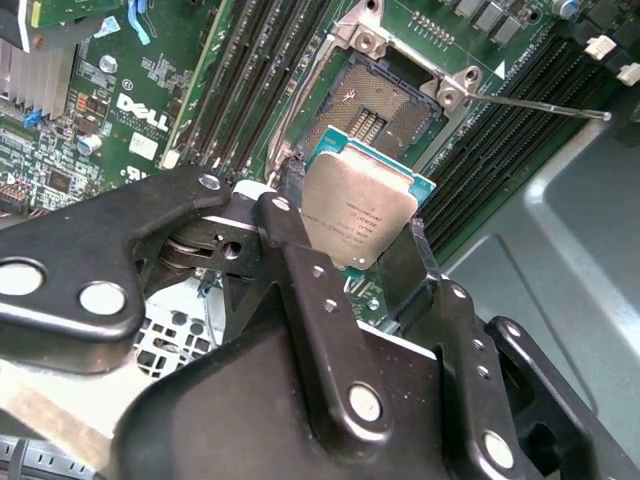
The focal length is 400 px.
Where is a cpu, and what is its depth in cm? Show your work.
Position in the image: (360, 200)
Edge pixels: (304, 178), (399, 232)
Size in pixels = sqrt((399 - 304)**2 + (232 - 178)**2) = 109 px
Actual size ~ 4.2 cm
Depth = focal length * actual size / size in pixels = 400 * 4.2 / 109 = 15.4 cm
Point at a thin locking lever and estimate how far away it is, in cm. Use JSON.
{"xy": [540, 105], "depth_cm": 14.3}
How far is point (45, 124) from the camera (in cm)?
20.3
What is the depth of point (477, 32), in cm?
17.2
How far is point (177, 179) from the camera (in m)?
0.098
